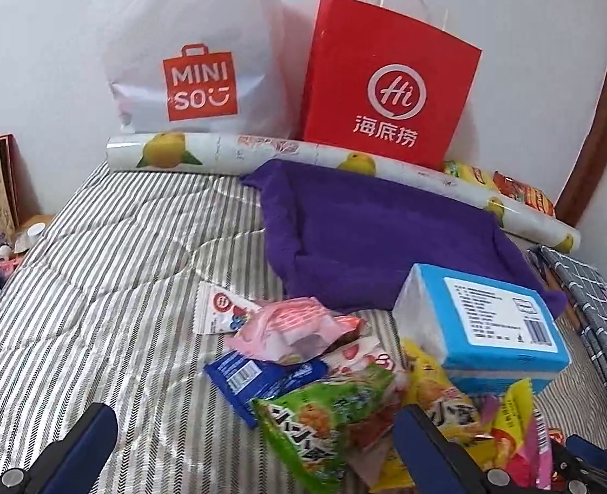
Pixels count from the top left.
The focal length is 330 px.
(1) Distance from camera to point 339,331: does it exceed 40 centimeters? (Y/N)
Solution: N
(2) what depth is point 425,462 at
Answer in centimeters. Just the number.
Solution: 7.7
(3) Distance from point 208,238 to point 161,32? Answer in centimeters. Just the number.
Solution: 27.0
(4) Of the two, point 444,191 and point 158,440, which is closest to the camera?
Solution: point 158,440
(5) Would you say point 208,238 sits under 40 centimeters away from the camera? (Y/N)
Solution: Y
